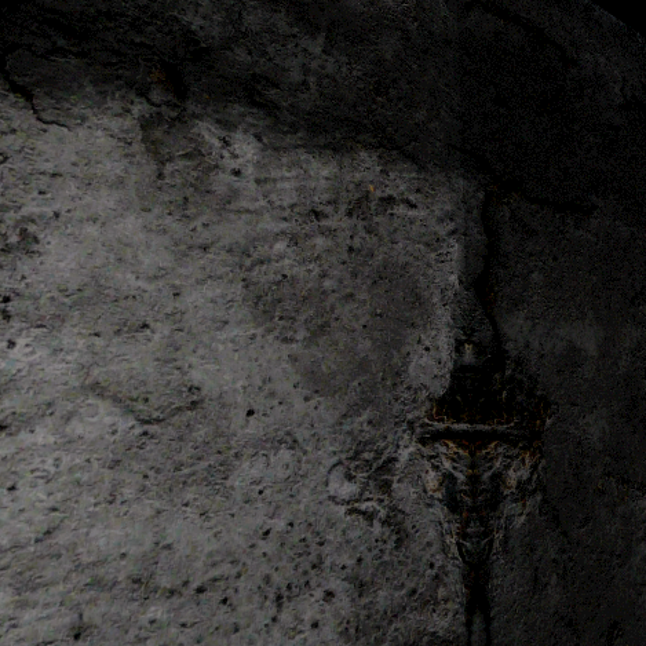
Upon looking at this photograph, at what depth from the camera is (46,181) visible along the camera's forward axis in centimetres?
135

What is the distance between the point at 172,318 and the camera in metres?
1.49

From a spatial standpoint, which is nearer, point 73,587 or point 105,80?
point 73,587

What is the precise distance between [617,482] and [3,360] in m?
2.86

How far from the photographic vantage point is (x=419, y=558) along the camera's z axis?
1.83 meters

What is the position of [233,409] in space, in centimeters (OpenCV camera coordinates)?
(-32, 30, 155)

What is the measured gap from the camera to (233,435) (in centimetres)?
154

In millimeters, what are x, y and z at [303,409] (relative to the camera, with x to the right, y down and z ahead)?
(-76, 318, 1677)

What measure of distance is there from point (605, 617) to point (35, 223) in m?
2.97

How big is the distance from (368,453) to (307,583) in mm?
487

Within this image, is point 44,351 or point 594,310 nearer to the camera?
point 44,351

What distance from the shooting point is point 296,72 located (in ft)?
6.09

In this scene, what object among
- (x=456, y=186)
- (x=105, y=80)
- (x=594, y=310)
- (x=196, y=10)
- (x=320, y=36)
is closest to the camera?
(x=105, y=80)

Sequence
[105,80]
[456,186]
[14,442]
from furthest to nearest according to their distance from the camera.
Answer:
[456,186] > [105,80] > [14,442]

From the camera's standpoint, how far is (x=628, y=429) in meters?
2.59

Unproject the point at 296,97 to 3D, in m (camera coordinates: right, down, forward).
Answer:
(-0.12, -0.99, 1.84)

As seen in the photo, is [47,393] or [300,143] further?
[300,143]

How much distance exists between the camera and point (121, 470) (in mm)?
1366

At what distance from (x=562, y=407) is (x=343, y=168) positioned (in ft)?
5.40

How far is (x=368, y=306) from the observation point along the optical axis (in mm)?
1875

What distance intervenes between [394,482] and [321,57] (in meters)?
1.87

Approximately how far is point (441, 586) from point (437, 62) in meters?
2.48

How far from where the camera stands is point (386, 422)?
184 centimetres
